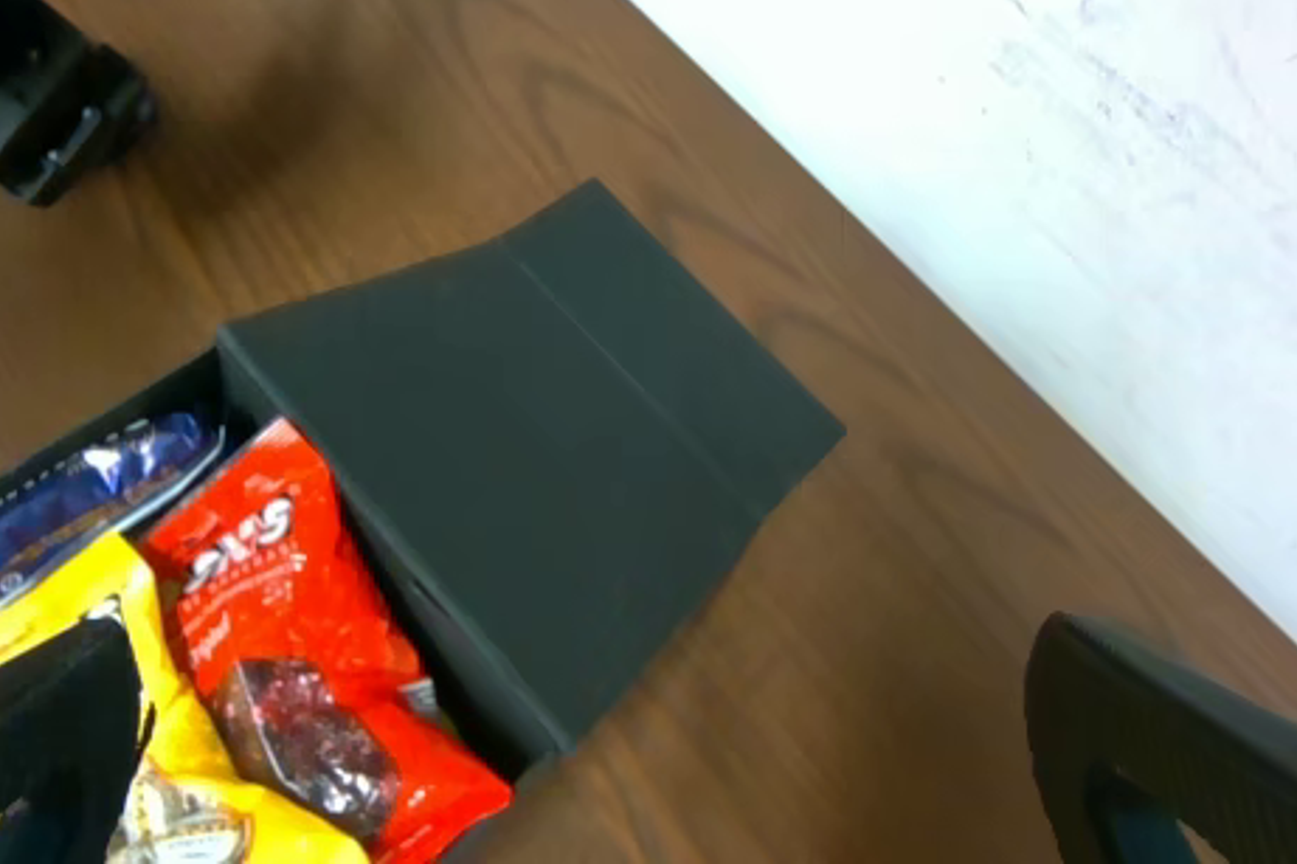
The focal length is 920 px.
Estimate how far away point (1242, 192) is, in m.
0.438
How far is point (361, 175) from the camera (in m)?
0.492
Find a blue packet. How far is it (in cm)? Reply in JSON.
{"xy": [99, 496], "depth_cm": 32.5}
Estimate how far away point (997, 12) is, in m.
0.472
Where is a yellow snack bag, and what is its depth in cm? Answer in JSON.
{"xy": [203, 817], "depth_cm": 27.8}
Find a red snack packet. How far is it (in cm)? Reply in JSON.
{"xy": [291, 648], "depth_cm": 31.3}
